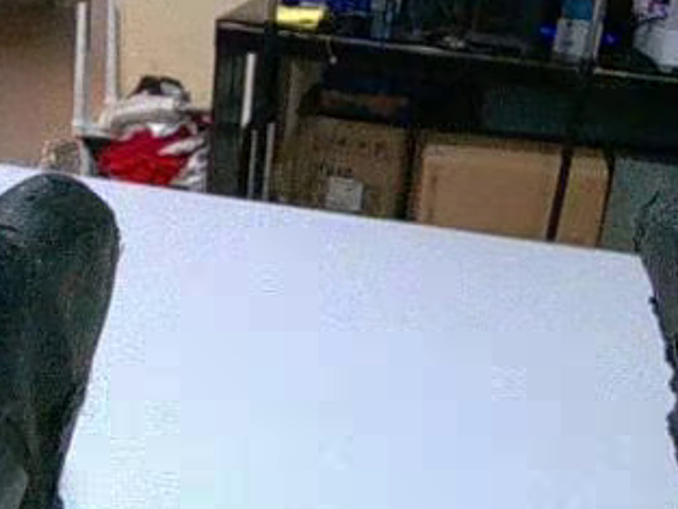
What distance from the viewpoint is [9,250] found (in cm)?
7.7

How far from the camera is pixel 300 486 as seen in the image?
1.583 feet

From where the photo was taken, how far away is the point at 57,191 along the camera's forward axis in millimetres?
90

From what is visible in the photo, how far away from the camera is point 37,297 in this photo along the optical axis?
77mm

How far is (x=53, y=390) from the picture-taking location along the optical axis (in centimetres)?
8.0

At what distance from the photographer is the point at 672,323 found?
0.320 ft
